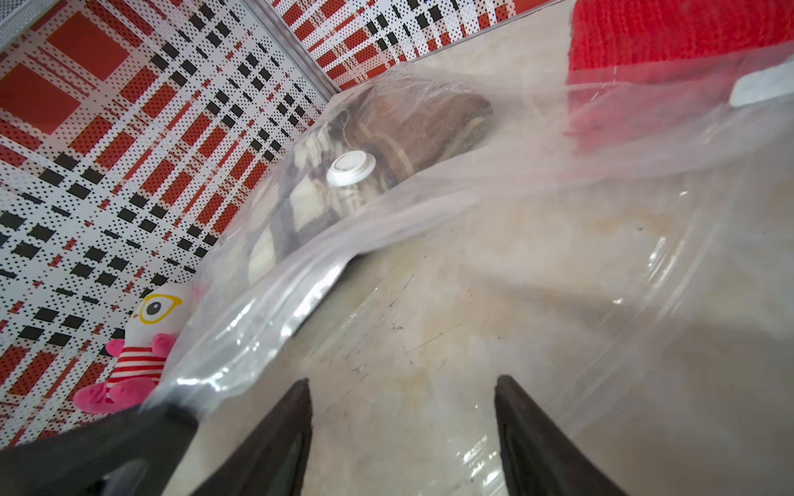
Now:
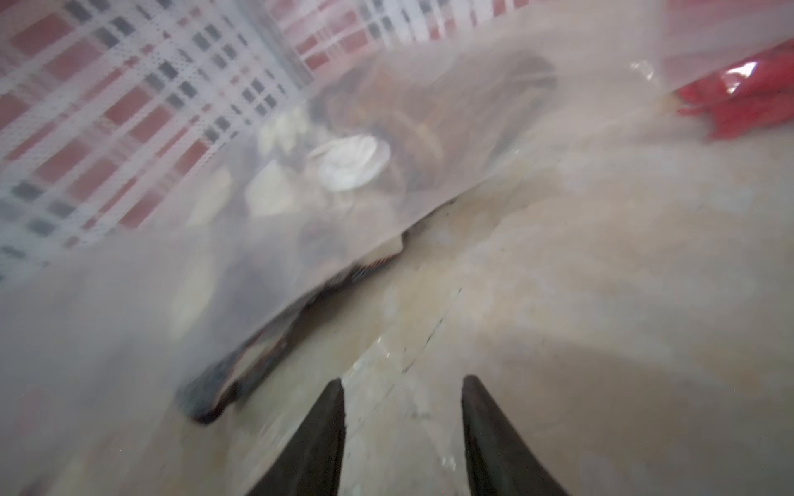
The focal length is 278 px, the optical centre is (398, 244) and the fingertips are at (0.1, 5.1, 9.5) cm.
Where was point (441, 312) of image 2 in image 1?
[413, 270]
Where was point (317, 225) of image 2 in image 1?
[334, 214]
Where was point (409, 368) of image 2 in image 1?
[393, 304]
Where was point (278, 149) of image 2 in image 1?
[309, 164]
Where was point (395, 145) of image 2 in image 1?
[380, 158]
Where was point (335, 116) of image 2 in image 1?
[347, 137]
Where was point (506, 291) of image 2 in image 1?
[450, 256]
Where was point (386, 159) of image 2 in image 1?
[374, 164]
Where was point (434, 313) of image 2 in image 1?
[409, 271]
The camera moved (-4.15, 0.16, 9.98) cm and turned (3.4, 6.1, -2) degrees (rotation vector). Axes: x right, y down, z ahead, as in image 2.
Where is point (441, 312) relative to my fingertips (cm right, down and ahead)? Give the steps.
In image 1: (413, 270)
Lens distortion: small
Corrected for the turn = (413, 270) rotated by (-3.4, -6.1, 2) degrees = (382, 287)
Disparity in x = 382 - 441 = -59 px
Pixels from centre = 382 - 398 = -16 px
Depth = (focal length * move right - pixels from centre * move ahead) / disparity = (278 * (-4.15) - (-16) * 9.98) / (-59) = (-1153.7 - (-159.68)) / (-59) = -994.02 / (-59) = 16.8 cm
Right of the camera ≈ 2.6 cm
Down from the camera ≈ 3.8 cm
Offset = (right, down, depth) - fingertips = (2.6, 3.8, 16.8) - (0.1, 5.1, 9.5) = (2.5, -1.3, 7.3) cm
Would the fingertips close on that exact spot? no
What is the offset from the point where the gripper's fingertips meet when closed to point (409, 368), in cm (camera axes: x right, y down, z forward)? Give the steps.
In image 1: (393, 304)
Lens distortion: small
Corrected for the turn = (393, 304) rotated by (-3.4, -6.1, 2) degrees = (360, 321)
Disparity in x = 360 - 409 = -49 px
Pixels from centre = 360 - 398 = -38 px
Depth = (focal length * move right - pixels from centre * move ahead) / disparity = (278 * (-4.15) - (-38) * 9.98) / (-49) = (-1153.7 - (-379.24)) / (-49) = -774.46 / (-49) = 15.8 cm
Right of the camera ≈ 0.6 cm
Down from the camera ≈ 6.5 cm
Offset = (right, down, depth) - fingertips = (0.6, 6.5, 15.8) - (0.1, 5.1, 9.5) = (0.5, 1.4, 6.3) cm
Would the fingertips close on that exact spot? no
